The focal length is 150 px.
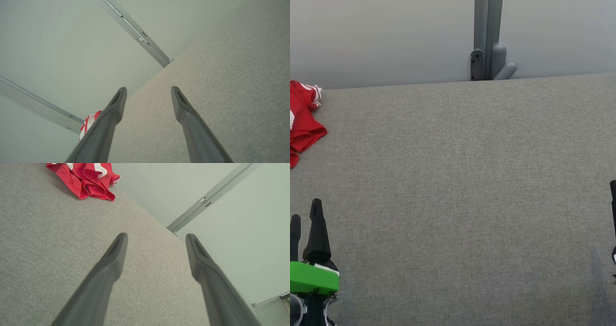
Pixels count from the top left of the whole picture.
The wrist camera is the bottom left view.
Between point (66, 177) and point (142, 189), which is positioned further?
point (142, 189)

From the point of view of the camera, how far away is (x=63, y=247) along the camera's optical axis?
0.21m

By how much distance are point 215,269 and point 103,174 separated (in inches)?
11.92

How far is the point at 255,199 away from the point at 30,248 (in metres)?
0.88

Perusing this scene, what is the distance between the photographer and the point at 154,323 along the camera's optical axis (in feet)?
0.81

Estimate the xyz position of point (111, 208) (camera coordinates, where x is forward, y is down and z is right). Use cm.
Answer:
(33.8, -8.4, -7.8)

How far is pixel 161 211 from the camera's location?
0.78 m

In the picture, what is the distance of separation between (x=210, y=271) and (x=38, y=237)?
0.719 ft

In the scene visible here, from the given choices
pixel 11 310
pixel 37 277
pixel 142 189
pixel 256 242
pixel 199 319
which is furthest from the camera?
pixel 256 242

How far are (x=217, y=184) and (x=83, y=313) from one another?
767 millimetres

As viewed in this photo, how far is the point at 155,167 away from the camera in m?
0.64

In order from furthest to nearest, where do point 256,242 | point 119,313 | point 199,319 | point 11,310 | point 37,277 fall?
point 256,242 > point 199,319 > point 119,313 > point 37,277 > point 11,310

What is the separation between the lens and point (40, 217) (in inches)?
8.48

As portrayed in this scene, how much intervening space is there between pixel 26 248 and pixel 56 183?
154mm

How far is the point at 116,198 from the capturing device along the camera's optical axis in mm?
387

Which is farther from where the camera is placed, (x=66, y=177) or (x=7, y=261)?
(x=66, y=177)

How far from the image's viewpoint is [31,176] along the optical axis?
245 millimetres

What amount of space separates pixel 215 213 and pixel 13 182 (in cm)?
79.8

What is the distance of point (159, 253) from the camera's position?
1.186 ft

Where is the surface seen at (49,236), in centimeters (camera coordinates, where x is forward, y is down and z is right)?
(21.0, -1.2, -13.6)

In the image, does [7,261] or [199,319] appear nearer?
[7,261]

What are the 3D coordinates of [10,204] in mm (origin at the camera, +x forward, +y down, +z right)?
(198, -55, -187)

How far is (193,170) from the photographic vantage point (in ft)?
2.06
